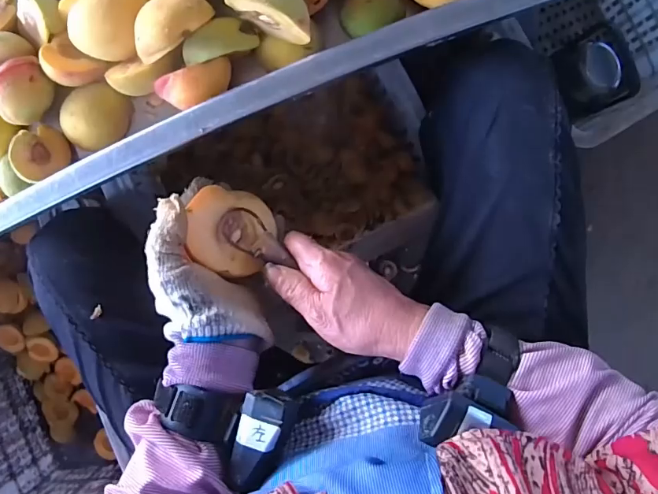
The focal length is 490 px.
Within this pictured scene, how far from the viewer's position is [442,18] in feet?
1.028

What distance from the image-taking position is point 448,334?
30.3cm

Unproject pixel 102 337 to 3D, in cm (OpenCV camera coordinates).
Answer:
(-17.7, 7.4, 34.9)

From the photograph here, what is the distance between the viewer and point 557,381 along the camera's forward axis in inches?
11.24

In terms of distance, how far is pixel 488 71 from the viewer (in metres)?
0.336

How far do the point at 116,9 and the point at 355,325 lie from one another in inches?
11.29

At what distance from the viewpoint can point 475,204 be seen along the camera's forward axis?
35.7cm

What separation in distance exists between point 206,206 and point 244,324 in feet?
0.300

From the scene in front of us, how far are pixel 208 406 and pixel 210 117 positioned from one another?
20.0 cm

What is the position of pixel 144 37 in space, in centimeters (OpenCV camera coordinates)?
(-12.3, -14.9, 29.9)

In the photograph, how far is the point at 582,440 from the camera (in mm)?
272

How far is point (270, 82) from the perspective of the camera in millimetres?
322

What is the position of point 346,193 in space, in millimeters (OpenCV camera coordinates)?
(22, -64, 584)

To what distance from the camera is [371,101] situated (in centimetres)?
59.1

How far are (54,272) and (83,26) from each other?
203 mm

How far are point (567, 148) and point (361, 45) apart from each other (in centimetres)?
17.2

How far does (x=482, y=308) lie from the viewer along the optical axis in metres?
0.361
